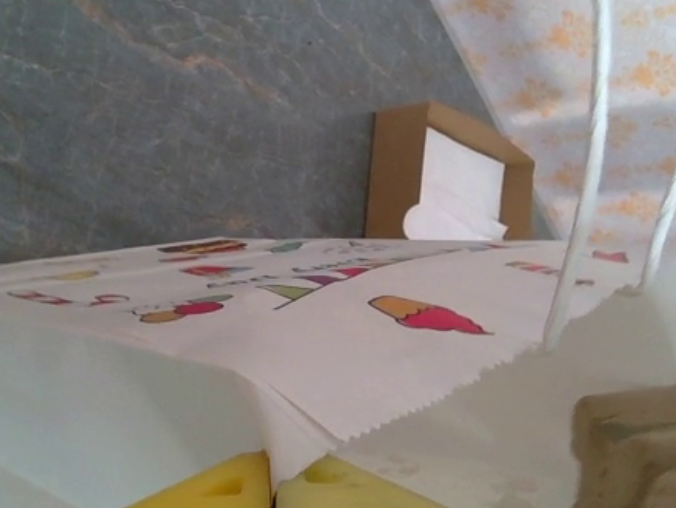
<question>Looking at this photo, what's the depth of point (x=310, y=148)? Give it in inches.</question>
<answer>19.0 inches</answer>
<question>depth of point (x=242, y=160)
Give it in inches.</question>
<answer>16.8 inches</answer>
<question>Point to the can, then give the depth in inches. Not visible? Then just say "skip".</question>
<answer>skip</answer>
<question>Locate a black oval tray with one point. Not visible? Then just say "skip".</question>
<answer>skip</answer>
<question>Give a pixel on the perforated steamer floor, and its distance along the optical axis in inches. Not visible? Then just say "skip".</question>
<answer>skip</answer>
